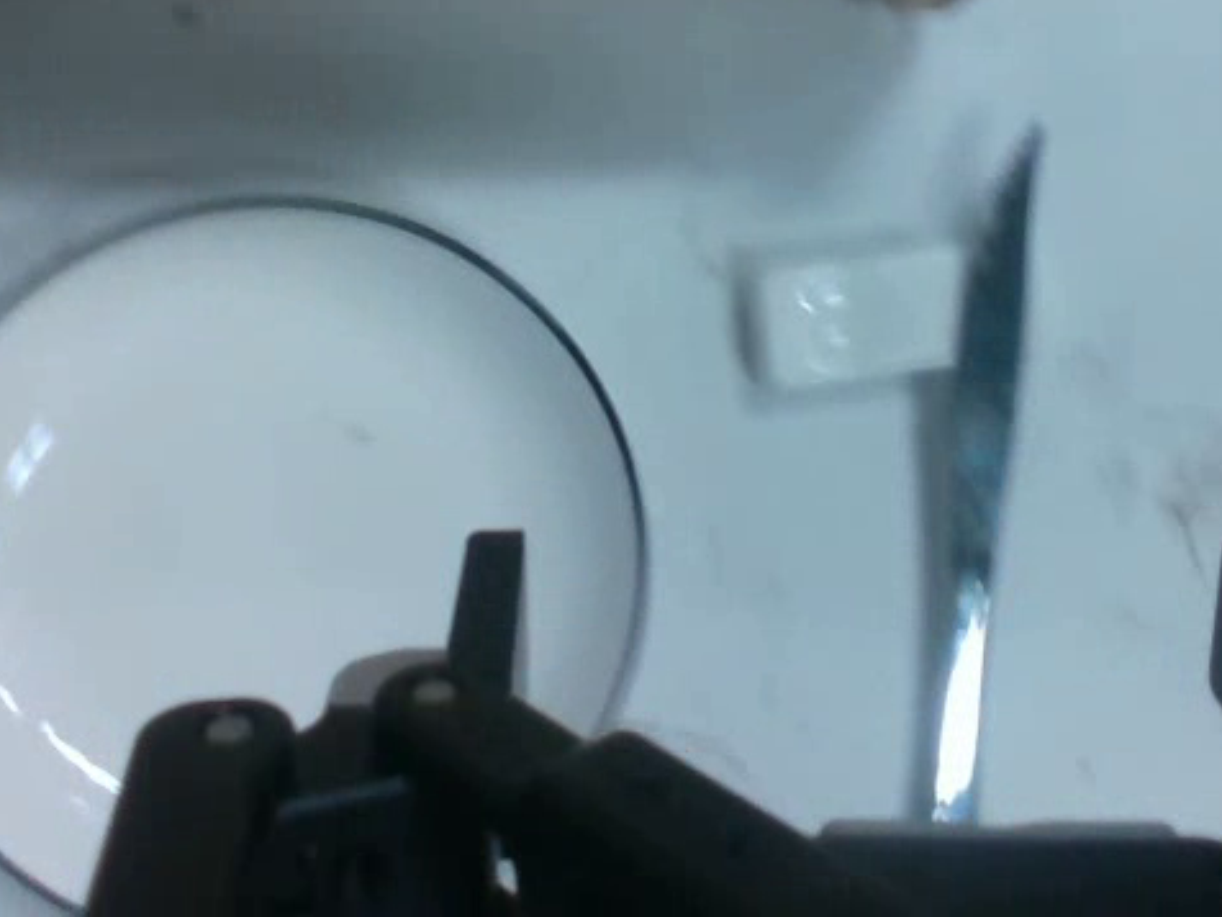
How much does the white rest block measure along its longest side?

2.1 inches

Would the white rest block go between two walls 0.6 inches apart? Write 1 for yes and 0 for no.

0

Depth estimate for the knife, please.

15.2 inches

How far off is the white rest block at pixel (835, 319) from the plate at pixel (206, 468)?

6.3 inches

